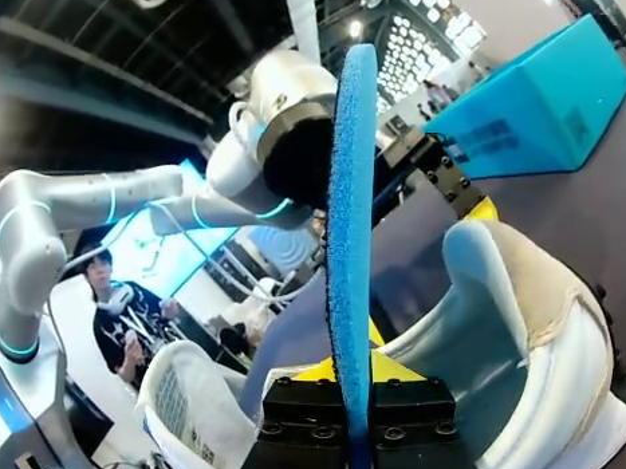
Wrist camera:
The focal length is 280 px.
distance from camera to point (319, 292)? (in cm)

about 67.0 cm

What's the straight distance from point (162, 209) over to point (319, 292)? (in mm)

about 417 mm

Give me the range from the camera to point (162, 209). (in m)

about 0.568 m

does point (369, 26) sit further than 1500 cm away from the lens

no

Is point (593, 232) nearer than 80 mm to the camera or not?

no

